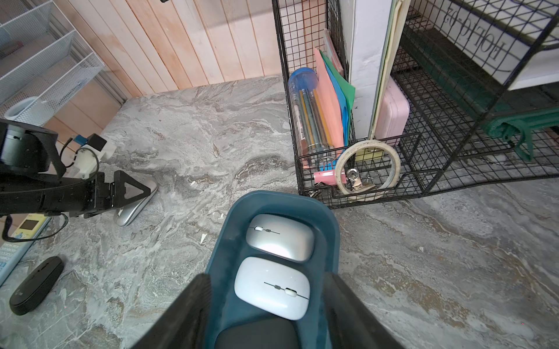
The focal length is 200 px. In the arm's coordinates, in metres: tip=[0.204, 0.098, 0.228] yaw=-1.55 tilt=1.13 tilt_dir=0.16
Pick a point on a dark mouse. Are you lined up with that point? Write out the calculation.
Dark mouse: pixel (257, 335)
Spot straight below the gripper: (313, 313)
Offset right in the image ≈ -0.071 m
Offset up in the image ≈ -0.023 m
Image right, in the arm's axes = (cos(yaw), sin(yaw)) = (cos(-1.55), sin(-1.55)) = (0.021, -1.000)
Image up, in the arm's axes = (-sin(yaw), cos(yaw)) = (1.000, 0.021)
Move = offset right * image right + offset up * image up = -0.071 * (0.021, -1.000) + (-0.023) * (1.000, 0.021) = (-0.024, 0.071) m
New position = tip + move = (0.204, 0.098) + (-0.024, 0.071) = (0.180, 0.169) m
Length of the move = sqrt((-0.024)^2 + 0.071^2) = 0.075 m
Lined up (within 0.02 m)? 0.075 >= 0.02, so no
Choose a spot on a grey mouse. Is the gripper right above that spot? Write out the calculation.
Grey mouse: pixel (279, 239)
Spot straight below the gripper: (313, 313)
Offset right in the image ≈ -0.037 m
Offset up in the image ≈ 0.088 m
Image right, in the arm's axes = (cos(yaw), sin(yaw)) = (cos(-1.55), sin(-1.55)) = (0.021, -1.000)
Image up, in the arm's axes = (-sin(yaw), cos(yaw)) = (1.000, 0.021)
Move = offset right * image right + offset up * image up = -0.037 * (0.021, -1.000) + 0.088 * (1.000, 0.021) = (0.087, 0.039) m
New position = tip + move = (0.204, 0.098) + (0.087, 0.039) = (0.291, 0.137) m
Length of the move = sqrt(0.087^2 + 0.039^2) = 0.095 m
Lined up (within 0.02 m)? 0.095 >= 0.02, so no
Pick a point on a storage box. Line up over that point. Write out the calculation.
Storage box: pixel (272, 199)
Spot straight below the gripper: (313, 313)
Offset right in the image ≈ -0.042 m
Offset up in the image ≈ 0.137 m
Image right, in the arm's axes = (cos(yaw), sin(yaw)) = (cos(-1.55), sin(-1.55)) = (0.021, -1.000)
Image up, in the arm's axes = (-sin(yaw), cos(yaw)) = (1.000, 0.021)
Move = offset right * image right + offset up * image up = -0.042 * (0.021, -1.000) + 0.137 * (1.000, 0.021) = (0.136, 0.045) m
New position = tip + move = (0.204, 0.098) + (0.136, 0.045) = (0.340, 0.143) m
Length of the move = sqrt(0.136^2 + 0.045^2) = 0.143 m
Lined up before the move (within 0.02 m)? 0.143 >= 0.02, so no
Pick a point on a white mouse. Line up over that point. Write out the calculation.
White mouse: pixel (272, 286)
Spot straight below the gripper: (313, 313)
Offset right in the image ≈ -0.050 m
Offset up in the image ≈ 0.027 m
Image right, in the arm's axes = (cos(yaw), sin(yaw)) = (cos(-1.55), sin(-1.55)) = (0.021, -1.000)
Image up, in the arm's axes = (-sin(yaw), cos(yaw)) = (1.000, 0.021)
Move = offset right * image right + offset up * image up = -0.050 * (0.021, -1.000) + 0.027 * (1.000, 0.021) = (0.026, 0.051) m
New position = tip + move = (0.204, 0.098) + (0.026, 0.051) = (0.230, 0.149) m
Length of the move = sqrt(0.026^2 + 0.051^2) = 0.057 m
Lined up before the move (within 0.02 m)? 0.057 >= 0.02, so no
